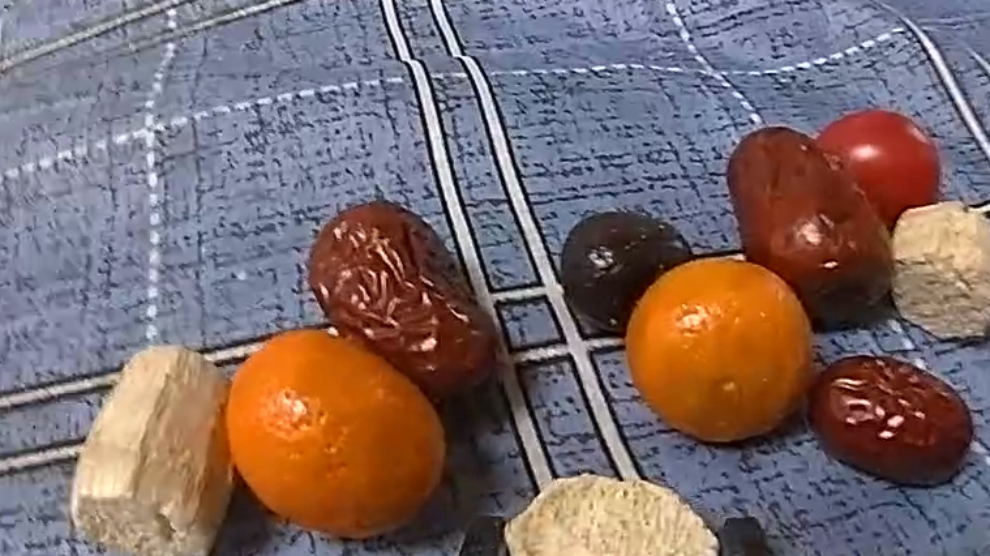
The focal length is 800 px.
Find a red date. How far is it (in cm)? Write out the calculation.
Pixel: (883, 417)
Edge pixels: (870, 472), (911, 365)
Apparent span = √((911 − 870)² + (472 − 365)²) = 115 px
Physical span ≈ 2.1 cm
Distance = focal length × physical span ÷ apparent span = 800 × 2.1 ÷ 115 = 14.6 cm
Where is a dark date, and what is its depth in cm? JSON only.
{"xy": [384, 281], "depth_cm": 13.6}
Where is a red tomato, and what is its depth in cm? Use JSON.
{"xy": [891, 150], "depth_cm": 17.6}
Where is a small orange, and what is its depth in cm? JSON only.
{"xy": [341, 445], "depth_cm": 10.9}
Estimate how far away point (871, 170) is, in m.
0.175
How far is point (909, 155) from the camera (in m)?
0.176
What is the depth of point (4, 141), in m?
0.164
